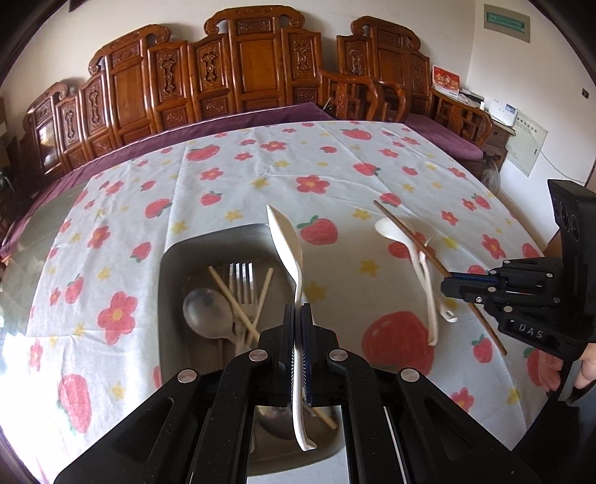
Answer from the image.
distance from camera to the spot at pixel (403, 246) (cm) = 28.0
the spot at pixel (451, 151) vs the spot at pixel (425, 174) closest = spot at pixel (425, 174)
the spot at pixel (354, 221) depth value (cm) = 30.7
